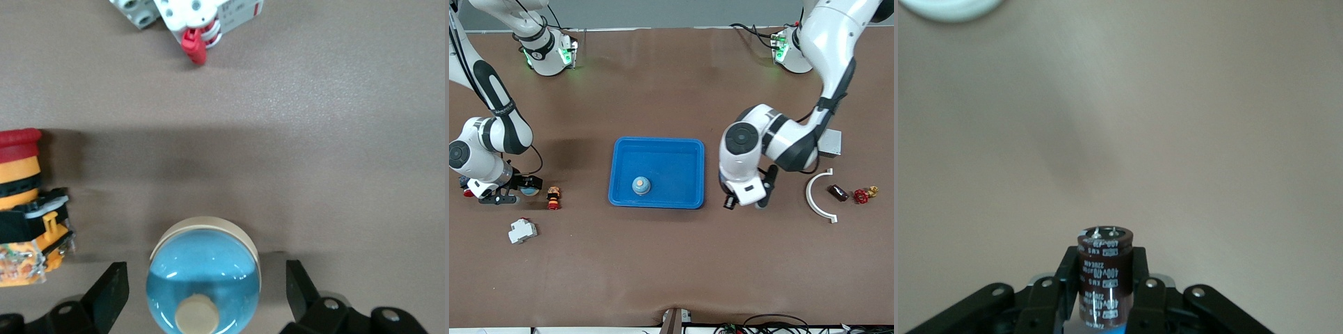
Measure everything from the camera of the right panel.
Q: distance between the dark capacitor at (1103, 277) and the surface at (978, 201)? Give it in centimetres. Reply in plain English.
Answer:
About 22 centimeters.
Please compute the straight-line distance between the surface at (1110, 40) and the surface at (1194, 61). Give it in centimetres. Reply in plain English.
Answer:
10 centimeters
From the surface at (1049, 30), how far is the surface at (1103, 321)? Give it in centimetres. Reply in plain English.
Answer:
Approximately 29 centimeters.
Along the viewing direction, how far away is the dark capacitor at (1103, 277)? Give it in centimetres. Reply in plain English.
Answer:
Roughly 14 centimeters.
Estimate depth: the surface at (1103, 321). Give it in centimetres. Reply in plain English.
Answer:
14 centimeters.
how far is it the surface at (1217, 74) to the surface at (987, 283)
Give it in centimetres. Reply in plain English.
Answer:
approx 34 centimeters
Say the depth of the surface at (987, 283). Give it in centimetres. Reply in plain English.
Answer:
The depth is 30 centimeters.
